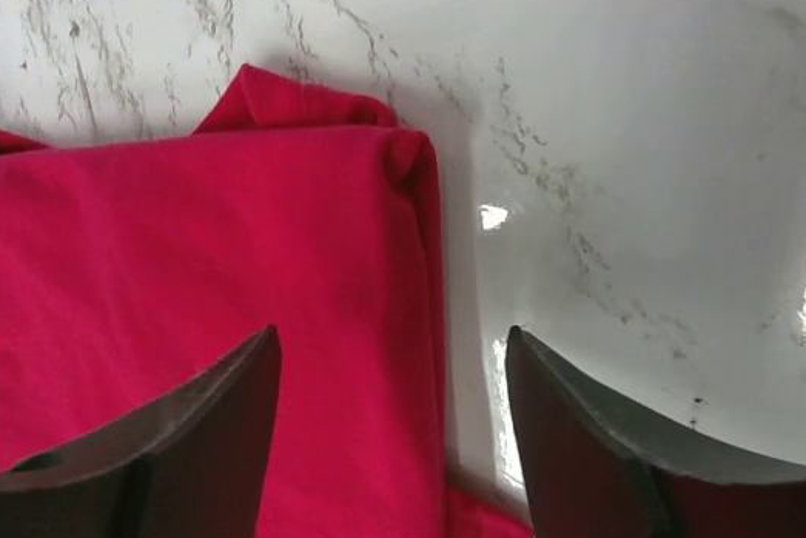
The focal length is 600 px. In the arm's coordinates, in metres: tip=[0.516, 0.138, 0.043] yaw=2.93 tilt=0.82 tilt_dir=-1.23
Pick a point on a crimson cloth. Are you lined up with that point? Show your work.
Crimson cloth: pixel (127, 261)
Spot straight below the gripper: (398, 342)
Offset right in the picture ≈ -0.103 m
Offset up in the picture ≈ 0.012 m
Picture right, in the arm's axes = (cos(yaw), sin(yaw)) = (cos(2.93), sin(2.93)) = (-0.978, 0.210)
Picture up, in the arm's axes = (-sin(yaw), cos(yaw)) = (-0.210, -0.978)
Move = offset right × picture right + offset up × picture up = -0.103 × (-0.978, 0.210) + 0.012 × (-0.210, -0.978) = (0.098, -0.033) m
Target = tip + move = (0.516, 0.138) + (0.098, -0.033) = (0.614, 0.105) m
Length of the move = √(0.098² + (-0.033)²) = 0.103 m
Lined up (within 0.02 m)? 0.103 ≥ 0.02, so no
